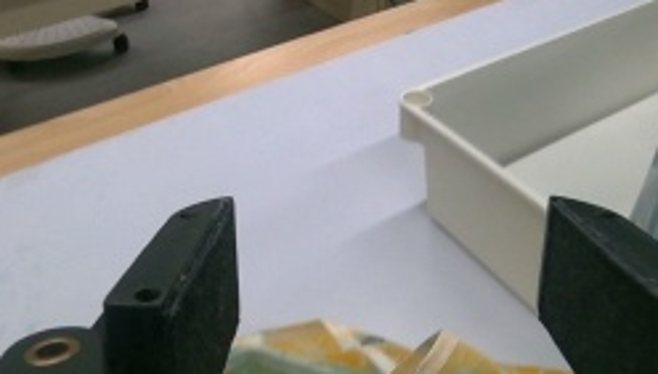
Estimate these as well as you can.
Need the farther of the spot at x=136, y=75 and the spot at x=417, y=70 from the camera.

Comparing the spot at x=417, y=70 and the spot at x=136, y=75, the more distant object is the spot at x=136, y=75.

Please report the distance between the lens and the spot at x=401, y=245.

The distance from the camera to the spot at x=401, y=245 is 34.7 centimetres.

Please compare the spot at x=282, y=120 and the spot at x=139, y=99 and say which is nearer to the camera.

Of the two, the spot at x=282, y=120 and the spot at x=139, y=99, the one nearest the camera is the spot at x=282, y=120.

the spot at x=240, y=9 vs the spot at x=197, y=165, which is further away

Between the spot at x=240, y=9 and the spot at x=197, y=165, the object deeper in the scene is the spot at x=240, y=9.

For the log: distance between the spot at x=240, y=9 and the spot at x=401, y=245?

The distance of the spot at x=240, y=9 from the spot at x=401, y=245 is about 197.0 centimetres.

